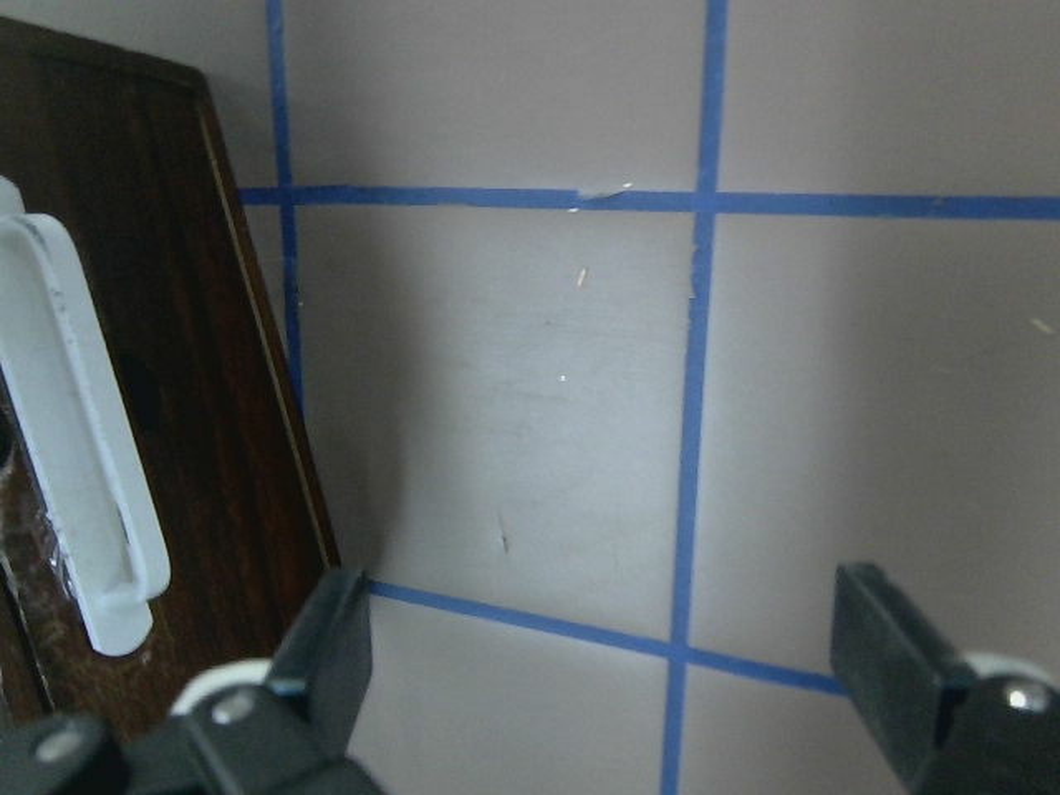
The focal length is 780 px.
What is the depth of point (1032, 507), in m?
0.344
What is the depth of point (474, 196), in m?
0.401
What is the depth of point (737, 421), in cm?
38.0
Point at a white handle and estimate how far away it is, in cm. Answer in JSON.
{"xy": [53, 348], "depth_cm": 30.4}
